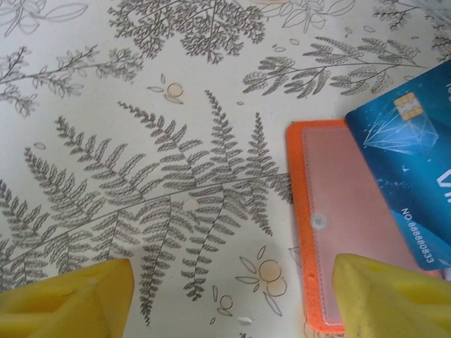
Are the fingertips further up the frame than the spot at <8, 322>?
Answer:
Yes
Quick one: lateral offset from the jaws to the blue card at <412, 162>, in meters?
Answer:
Right 0.085 m
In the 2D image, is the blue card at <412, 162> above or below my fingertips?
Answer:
Above
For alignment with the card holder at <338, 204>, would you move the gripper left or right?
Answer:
Right
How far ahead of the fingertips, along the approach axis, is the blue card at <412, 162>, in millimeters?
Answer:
47 mm
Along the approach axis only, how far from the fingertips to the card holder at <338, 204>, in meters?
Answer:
0.047 m
